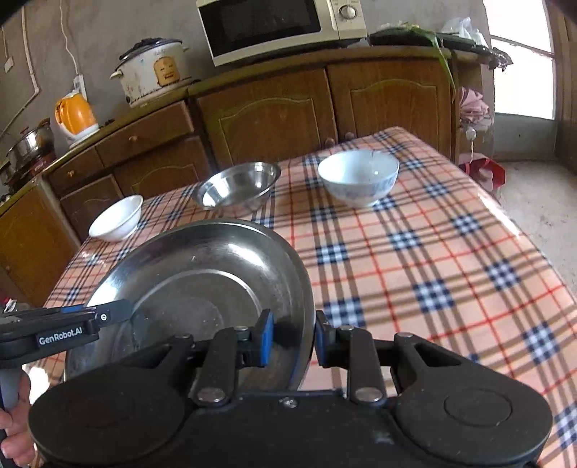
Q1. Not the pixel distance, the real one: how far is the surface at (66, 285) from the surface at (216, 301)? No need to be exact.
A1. around 495 mm

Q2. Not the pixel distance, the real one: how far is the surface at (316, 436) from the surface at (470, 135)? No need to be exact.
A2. around 873 mm

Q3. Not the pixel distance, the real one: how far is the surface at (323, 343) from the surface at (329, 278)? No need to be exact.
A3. around 217 mm

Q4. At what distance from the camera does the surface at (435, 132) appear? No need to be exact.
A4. around 667 mm

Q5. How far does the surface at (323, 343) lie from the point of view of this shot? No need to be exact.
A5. around 100 mm

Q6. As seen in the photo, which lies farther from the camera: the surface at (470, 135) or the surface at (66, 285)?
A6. the surface at (470, 135)

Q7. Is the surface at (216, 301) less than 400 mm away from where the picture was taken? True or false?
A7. true

